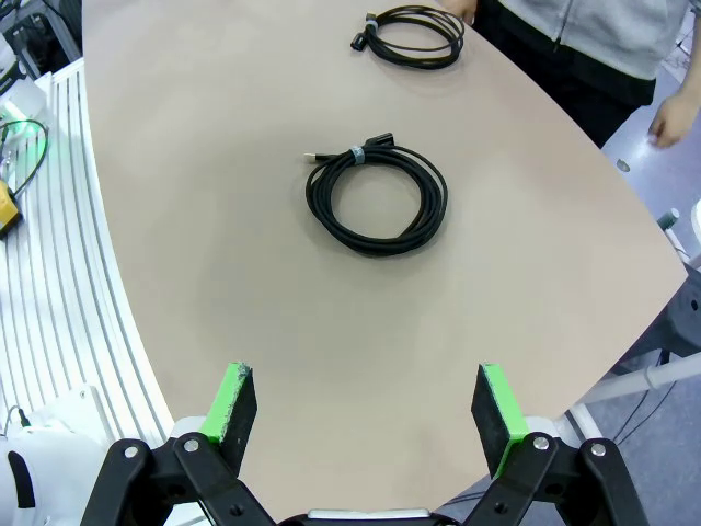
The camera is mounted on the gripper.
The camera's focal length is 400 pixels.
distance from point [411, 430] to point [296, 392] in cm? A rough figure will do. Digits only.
10
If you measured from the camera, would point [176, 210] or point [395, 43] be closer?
point [176, 210]
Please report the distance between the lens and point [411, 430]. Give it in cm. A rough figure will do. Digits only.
32
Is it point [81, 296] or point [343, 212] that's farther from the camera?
point [81, 296]
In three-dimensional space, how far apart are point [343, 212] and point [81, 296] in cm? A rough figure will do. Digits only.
43
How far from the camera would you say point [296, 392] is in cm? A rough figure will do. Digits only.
33
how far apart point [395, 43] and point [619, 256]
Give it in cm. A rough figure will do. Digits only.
42
